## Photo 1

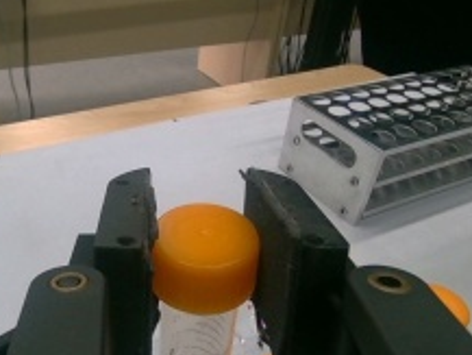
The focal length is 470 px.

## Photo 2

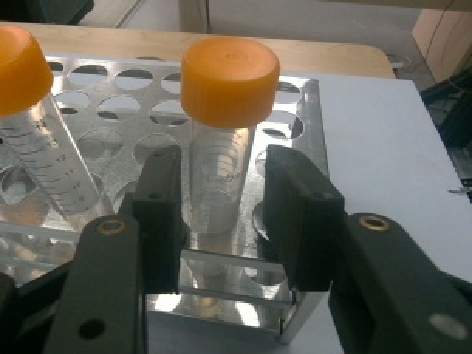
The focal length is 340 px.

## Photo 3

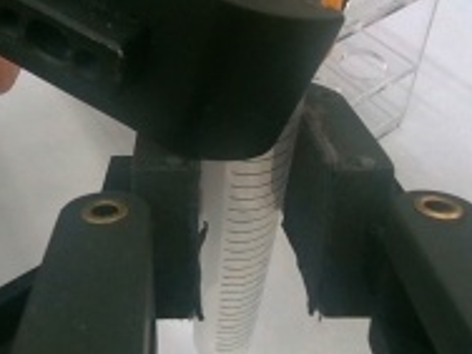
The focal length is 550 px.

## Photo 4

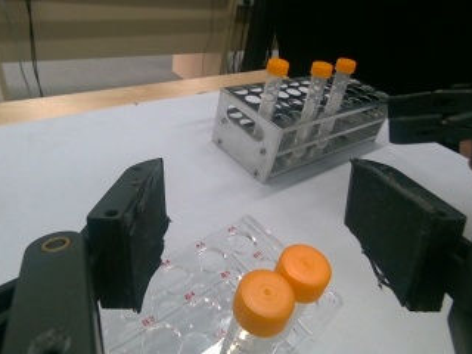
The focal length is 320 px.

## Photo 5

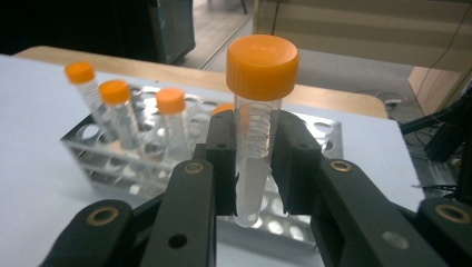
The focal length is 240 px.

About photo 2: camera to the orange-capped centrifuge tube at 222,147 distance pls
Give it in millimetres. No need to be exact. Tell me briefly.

The orange-capped centrifuge tube at 222,147 lies at roughly 75 mm from the camera.

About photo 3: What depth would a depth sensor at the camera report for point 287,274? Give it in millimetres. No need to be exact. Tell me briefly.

Looking through the camera, point 287,274 is about 193 mm away.

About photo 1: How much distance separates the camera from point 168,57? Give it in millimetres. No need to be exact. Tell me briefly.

Point 168,57 lies at roughly 2735 mm from the camera.

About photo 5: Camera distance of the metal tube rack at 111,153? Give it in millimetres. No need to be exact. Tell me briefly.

The z-distance from the camera to the metal tube rack at 111,153 is 206 mm.

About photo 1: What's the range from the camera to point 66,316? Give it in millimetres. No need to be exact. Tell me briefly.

Point 66,316 sits 61 mm from the camera.

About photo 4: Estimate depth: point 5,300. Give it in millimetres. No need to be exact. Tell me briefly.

The depth of point 5,300 is 61 mm.

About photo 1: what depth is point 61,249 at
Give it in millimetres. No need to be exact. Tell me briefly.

The range from the camera to point 61,249 is 338 mm.

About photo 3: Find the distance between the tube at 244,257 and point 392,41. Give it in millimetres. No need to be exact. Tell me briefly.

The real-world distance between the tube at 244,257 and point 392,41 is approximately 202 mm.

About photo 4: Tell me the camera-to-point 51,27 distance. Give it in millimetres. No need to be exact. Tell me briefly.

Point 51,27 lies at roughly 1317 mm from the camera.

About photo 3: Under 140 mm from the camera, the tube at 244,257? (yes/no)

yes

